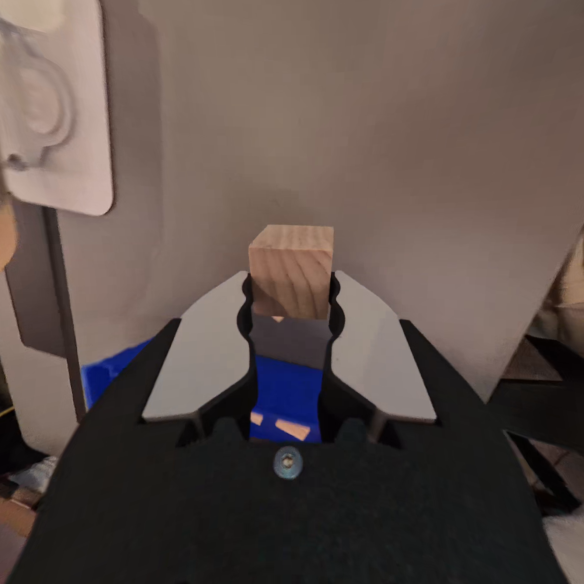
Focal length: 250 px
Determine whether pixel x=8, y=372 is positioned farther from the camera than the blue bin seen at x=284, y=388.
Yes.
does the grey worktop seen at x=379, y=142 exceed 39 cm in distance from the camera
No.
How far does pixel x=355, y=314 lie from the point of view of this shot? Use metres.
0.095 m, roughly.
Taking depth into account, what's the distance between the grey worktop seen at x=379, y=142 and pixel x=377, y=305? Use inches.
That's roughly 7.8 in.
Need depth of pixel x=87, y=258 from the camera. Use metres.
0.340 m.
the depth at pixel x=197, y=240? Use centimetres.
Approximately 29.7 cm.
